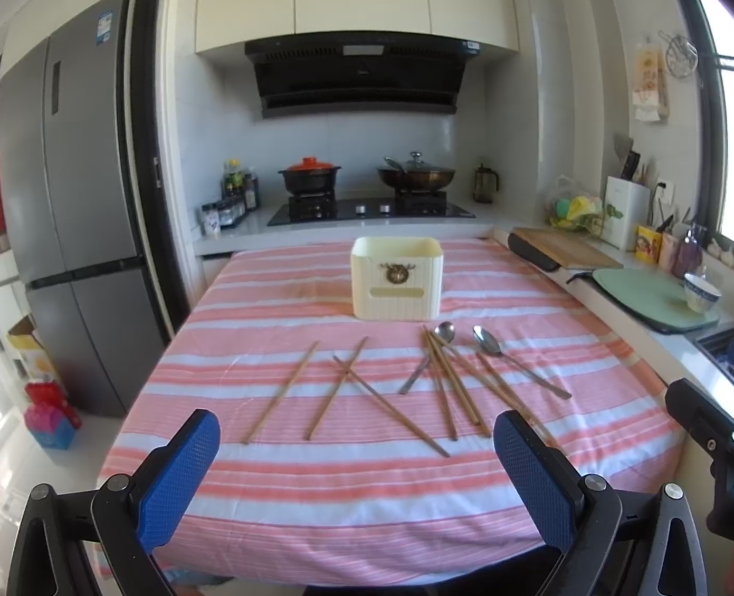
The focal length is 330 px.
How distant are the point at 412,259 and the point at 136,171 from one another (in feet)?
2.91

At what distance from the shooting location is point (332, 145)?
4.648 ft

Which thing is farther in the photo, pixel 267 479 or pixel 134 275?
pixel 134 275

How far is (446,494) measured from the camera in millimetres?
277

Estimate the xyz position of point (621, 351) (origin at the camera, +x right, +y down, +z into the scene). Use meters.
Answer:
(0.485, 0.090, 0.473)

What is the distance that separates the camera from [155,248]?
88.9 centimetres

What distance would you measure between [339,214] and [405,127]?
63.6cm

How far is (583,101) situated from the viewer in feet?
2.88

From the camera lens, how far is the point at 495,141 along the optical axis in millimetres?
1341

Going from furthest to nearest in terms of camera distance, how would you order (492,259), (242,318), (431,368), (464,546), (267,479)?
(492,259) > (242,318) > (431,368) > (267,479) > (464,546)

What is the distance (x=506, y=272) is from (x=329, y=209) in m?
0.71

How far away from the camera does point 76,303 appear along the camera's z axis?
3.070 feet

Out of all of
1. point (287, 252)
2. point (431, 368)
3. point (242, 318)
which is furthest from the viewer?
point (287, 252)

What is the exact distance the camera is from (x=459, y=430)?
0.36 m

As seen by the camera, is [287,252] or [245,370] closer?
[245,370]

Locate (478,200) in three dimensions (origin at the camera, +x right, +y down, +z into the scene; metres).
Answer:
(0.544, -0.480, 1.484)

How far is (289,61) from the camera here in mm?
1038

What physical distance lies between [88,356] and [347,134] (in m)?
1.58

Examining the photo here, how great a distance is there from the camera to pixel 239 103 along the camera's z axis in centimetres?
126.2

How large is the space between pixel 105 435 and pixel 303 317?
139.8 cm

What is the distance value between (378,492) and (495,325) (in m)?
0.40

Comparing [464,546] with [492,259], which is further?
[492,259]

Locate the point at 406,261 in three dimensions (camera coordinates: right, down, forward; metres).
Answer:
(0.066, -0.061, 0.546)
